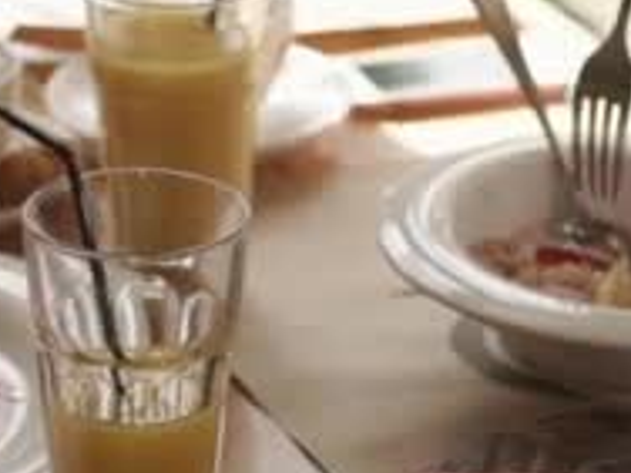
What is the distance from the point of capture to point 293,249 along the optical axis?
4.50 ft

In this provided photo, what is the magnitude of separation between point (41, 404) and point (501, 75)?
61cm

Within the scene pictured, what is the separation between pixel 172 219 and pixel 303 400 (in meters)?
0.15

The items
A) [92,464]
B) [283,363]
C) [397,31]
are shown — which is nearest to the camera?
[92,464]

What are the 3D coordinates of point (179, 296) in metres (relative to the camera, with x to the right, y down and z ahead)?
(-0.05, 0.02, 1.02)

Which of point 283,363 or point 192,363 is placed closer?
point 192,363

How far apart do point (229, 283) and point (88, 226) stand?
0.25 ft

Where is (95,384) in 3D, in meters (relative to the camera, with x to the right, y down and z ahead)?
(-0.09, 0.06, 1.03)

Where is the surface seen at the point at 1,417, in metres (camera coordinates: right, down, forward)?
(-0.15, 0.08, 1.17)

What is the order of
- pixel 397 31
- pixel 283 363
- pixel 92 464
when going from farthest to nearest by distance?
pixel 397 31 → pixel 283 363 → pixel 92 464

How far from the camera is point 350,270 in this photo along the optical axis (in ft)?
4.44

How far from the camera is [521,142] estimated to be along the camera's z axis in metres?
1.36

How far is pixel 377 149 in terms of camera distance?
1513 millimetres

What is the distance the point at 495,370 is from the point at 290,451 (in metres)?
0.13

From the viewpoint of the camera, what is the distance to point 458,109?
156 cm

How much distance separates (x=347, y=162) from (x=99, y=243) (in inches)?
16.3

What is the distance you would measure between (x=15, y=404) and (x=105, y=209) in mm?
137

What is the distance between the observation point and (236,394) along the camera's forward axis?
1.22 m

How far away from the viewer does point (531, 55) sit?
1623mm

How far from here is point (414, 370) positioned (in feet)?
4.07

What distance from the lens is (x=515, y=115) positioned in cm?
155

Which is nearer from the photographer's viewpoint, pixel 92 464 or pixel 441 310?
pixel 92 464

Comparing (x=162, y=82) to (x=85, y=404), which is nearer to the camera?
(x=85, y=404)
